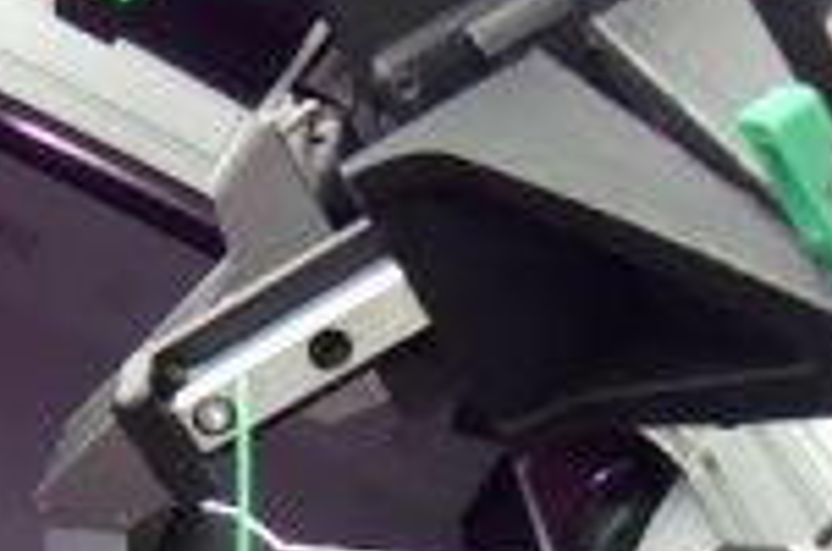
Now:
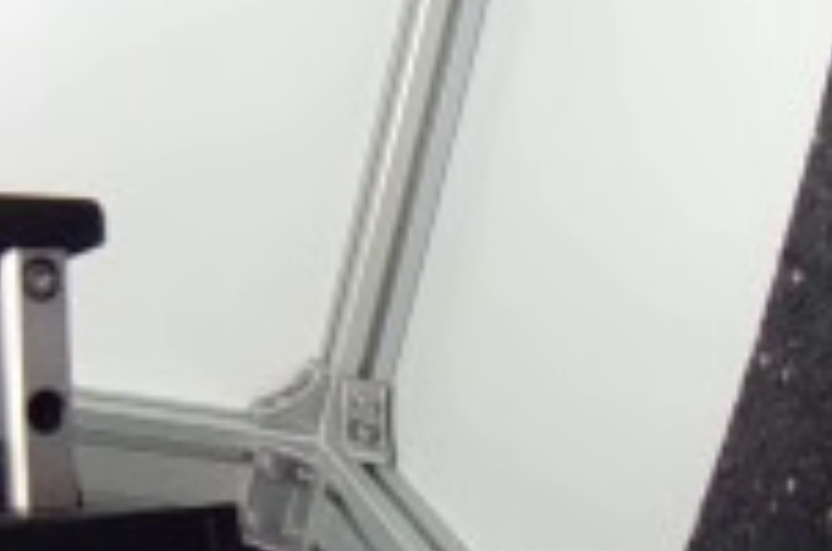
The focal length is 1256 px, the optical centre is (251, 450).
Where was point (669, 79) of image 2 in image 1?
out of view
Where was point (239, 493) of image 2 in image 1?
hidden
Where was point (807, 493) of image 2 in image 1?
out of view
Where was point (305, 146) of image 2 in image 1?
hidden
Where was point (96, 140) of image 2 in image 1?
out of view
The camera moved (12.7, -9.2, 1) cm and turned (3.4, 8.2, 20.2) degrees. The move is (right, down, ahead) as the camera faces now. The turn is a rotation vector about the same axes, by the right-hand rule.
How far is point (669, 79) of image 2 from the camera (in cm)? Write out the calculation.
Same point in image 1: out of view, so can't triangulate
Depth by eye ≈ 52.0 cm
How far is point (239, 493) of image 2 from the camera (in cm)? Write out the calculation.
Same point in image 1: hidden, so can't triangulate
Depth by eye ≈ 78.8 cm
